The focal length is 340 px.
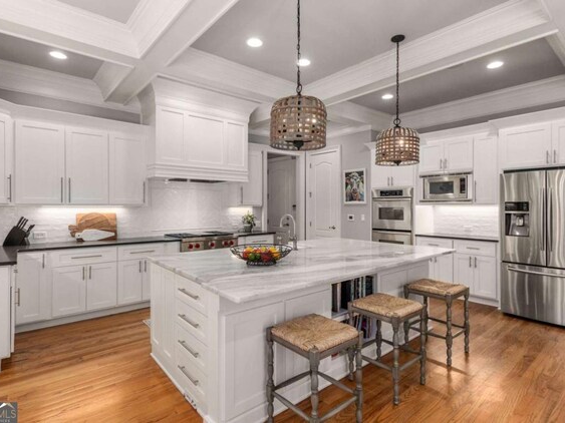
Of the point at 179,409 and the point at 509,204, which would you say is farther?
the point at 509,204

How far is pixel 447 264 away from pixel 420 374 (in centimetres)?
271

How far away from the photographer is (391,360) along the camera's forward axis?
2927mm

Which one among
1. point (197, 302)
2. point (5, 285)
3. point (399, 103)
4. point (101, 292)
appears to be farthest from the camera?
point (399, 103)

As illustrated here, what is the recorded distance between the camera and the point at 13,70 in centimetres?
372

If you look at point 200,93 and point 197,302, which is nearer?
point 197,302

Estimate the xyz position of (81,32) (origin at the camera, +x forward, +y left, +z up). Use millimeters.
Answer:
(2880, 1734, 1547)

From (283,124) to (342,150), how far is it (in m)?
4.25

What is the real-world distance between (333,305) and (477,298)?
10.1 ft

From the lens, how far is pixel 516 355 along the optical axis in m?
3.05

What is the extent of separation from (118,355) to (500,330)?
12.6 ft

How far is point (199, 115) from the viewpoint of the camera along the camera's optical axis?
14.5 ft

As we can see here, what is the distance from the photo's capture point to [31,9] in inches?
103

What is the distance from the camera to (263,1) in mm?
2716

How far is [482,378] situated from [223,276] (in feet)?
7.15

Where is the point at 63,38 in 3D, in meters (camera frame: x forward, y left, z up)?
(2.82, 1.85, 1.46)

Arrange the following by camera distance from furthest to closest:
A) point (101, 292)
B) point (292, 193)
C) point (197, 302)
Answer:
point (292, 193) > point (101, 292) > point (197, 302)

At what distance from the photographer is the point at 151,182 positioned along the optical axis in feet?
15.5

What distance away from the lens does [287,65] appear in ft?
13.0

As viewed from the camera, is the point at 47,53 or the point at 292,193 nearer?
the point at 47,53

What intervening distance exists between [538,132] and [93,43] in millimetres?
4763

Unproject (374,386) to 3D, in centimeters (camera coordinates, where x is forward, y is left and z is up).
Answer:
(252, -68, -130)

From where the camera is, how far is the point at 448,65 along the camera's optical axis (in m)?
3.37
